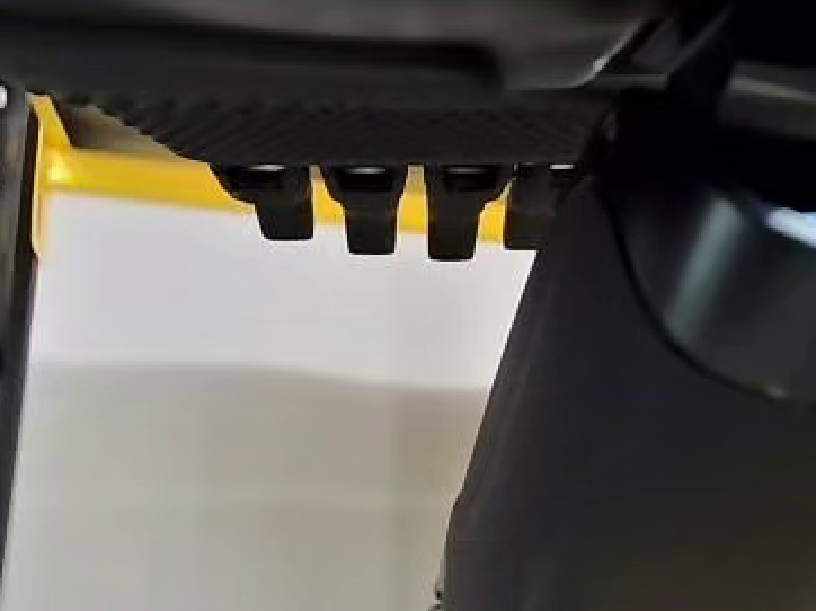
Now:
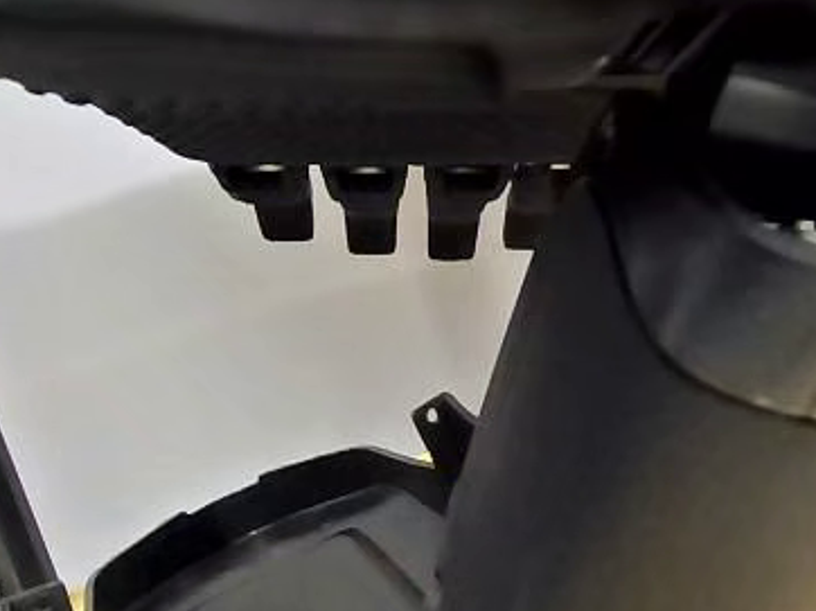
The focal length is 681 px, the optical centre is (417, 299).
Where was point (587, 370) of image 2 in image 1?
on the gripper
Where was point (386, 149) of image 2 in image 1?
on the gripper
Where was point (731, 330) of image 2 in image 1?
on the gripper
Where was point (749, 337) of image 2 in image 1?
on the gripper
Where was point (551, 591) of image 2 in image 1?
on the gripper
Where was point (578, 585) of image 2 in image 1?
on the gripper
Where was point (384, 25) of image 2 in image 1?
on the gripper
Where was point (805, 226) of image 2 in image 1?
on the gripper
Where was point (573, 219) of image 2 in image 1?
on the gripper
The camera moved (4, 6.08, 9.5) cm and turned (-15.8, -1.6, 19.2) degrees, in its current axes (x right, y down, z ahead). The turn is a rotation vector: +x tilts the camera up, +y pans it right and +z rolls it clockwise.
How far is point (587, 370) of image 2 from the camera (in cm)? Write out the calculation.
In image 1: it moves with the camera, so can't triangulate
Depth by eye: about 6.5 cm
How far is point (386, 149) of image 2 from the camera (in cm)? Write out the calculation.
In image 1: it moves with the camera, so can't triangulate
Depth by eye: about 7.8 cm
